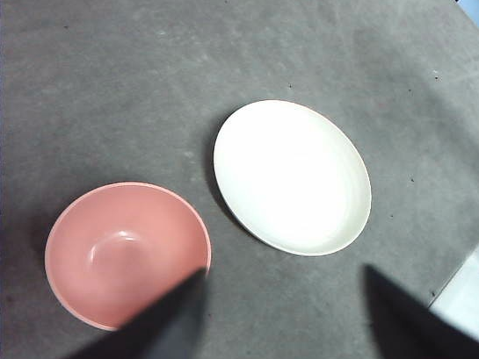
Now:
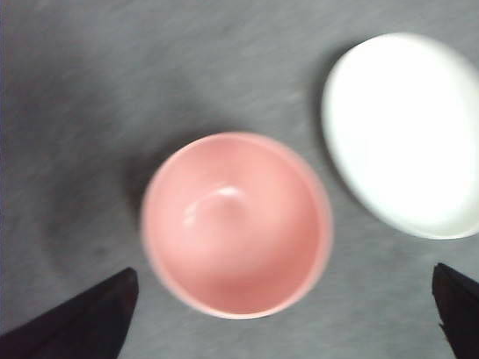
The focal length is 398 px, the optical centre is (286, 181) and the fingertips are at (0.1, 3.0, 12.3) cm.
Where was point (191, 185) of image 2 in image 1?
[91, 228]
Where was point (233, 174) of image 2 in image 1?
[130, 216]
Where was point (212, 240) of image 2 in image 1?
[113, 276]
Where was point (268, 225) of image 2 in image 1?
[164, 258]
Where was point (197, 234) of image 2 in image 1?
[98, 272]
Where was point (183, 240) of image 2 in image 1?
[85, 278]
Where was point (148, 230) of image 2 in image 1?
[49, 270]
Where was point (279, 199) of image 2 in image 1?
[174, 236]
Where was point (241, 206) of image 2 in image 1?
[139, 245]
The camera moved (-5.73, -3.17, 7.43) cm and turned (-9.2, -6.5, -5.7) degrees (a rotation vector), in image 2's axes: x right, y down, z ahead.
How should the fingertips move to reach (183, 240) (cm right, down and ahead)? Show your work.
Match in image 1: (85, 278)
Lens distortion: small
With the camera's turn undone = (85, 278) rotated by (9.2, 6.5, 5.7) degrees = (137, 193)
Parallax in y = 193 - 240 = -47 px
Pixels from centre = 193 - 181 = 12 px
Depth = (focal length * move down - pixels from centre * move ahead) / parallax = (398 * (-3.17) - 12 * 7.43) / (-47) = (-1261.66 - 89.16) / (-47) = -1350.82 / (-47) = 28.7 cm
Right of the camera = (x - centre x) * depth / focal length = (183 - 286) * 28.7 / 398 = -7.4 cm
Down from the camera = (y - centre y) * depth / focal length = (240 - 181) * 28.7 / 398 = 4.3 cm
Offset = (right, down, depth) - fingertips = (-7.4, 4.3, 28.7) - (0.1, 3.0, 12.3) = (-7.5, 1.3, 16.4) cm
Between the fingers? no
